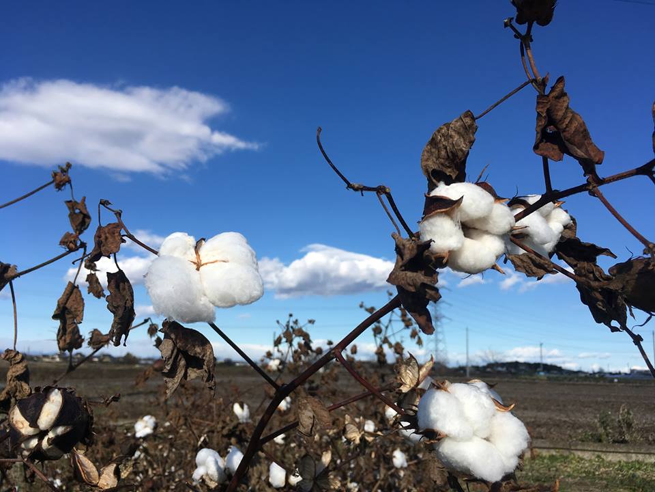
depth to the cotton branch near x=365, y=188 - 0.551 meters.
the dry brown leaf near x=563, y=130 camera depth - 0.506 meters.
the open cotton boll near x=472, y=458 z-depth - 0.545 meters.
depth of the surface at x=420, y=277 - 0.485 meters.
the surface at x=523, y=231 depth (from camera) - 0.546 meters.
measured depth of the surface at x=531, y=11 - 0.532 meters.
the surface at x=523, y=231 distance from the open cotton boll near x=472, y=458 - 0.146 meters.
